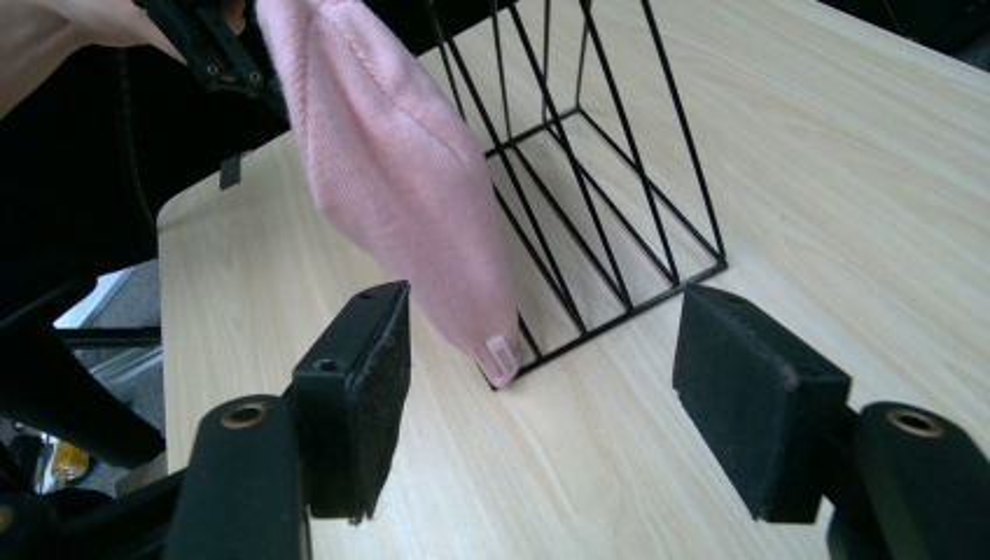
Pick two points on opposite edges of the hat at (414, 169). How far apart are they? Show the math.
True span ~ 7.0 cm
Endpoints: (336, 225), (469, 130)
Span in pixels = sqrt((469 - 336)**2 + (225 - 130)**2) = 163 px
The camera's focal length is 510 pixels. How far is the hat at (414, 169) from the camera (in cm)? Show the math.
Depth = focal length * true span / span in pixels = 510 * 7.0 / 163 = 21.9 cm
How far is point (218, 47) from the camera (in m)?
0.293
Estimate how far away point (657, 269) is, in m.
0.320
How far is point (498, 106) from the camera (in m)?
0.447
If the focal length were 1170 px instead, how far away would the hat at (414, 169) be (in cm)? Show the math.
Depth = focal length * true span / span in pixels = 1170 * 7.0 / 163 = 50.2 cm
